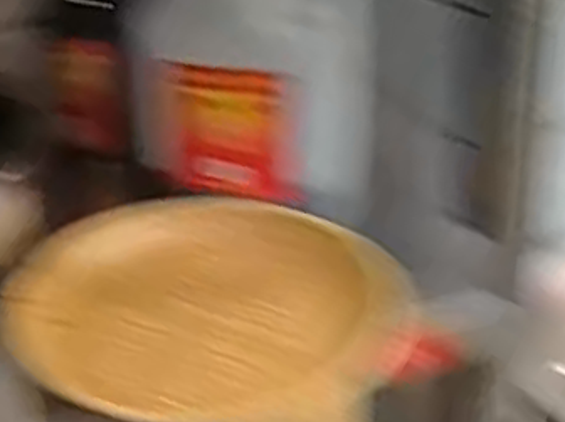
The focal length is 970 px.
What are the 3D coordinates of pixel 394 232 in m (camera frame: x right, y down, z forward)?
(0.124, 0.023, 1.153)

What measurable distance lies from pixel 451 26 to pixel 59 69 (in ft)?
1.364

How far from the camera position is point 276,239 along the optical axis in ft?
2.838

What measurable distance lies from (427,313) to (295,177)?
0.179 metres

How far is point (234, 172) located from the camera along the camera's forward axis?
88.7 centimetres

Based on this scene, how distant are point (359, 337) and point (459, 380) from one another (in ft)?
0.799

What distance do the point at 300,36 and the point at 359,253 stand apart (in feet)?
0.655

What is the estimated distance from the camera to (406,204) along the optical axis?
1145 mm

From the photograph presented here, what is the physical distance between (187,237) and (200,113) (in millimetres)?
112

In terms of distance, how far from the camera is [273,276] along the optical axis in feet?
2.760

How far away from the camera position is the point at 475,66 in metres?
1.003

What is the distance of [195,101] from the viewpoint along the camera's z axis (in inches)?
34.10

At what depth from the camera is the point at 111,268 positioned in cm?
82.3

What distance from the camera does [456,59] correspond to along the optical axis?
1.009 m

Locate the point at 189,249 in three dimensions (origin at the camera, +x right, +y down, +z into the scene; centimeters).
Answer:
(-8.2, 3.4, 85.3)

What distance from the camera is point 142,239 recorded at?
33.40 inches

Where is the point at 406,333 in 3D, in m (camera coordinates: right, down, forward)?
(0.087, 0.088, 0.744)
